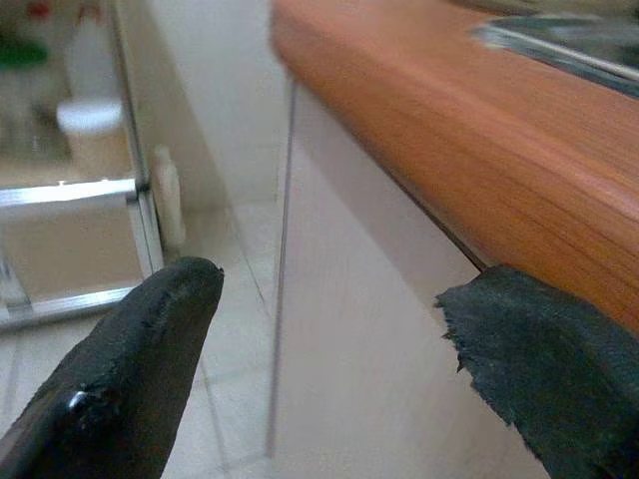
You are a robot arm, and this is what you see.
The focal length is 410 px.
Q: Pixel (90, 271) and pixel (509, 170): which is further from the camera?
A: Pixel (90, 271)
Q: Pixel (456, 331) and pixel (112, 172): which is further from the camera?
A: Pixel (112, 172)
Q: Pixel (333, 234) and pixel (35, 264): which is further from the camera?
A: Pixel (35, 264)
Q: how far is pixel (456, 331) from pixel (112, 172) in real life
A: Roughly 82.6 centimetres
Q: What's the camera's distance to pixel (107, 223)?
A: Roughly 81.6 centimetres
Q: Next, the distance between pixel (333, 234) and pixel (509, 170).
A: Roughly 17.8 centimetres
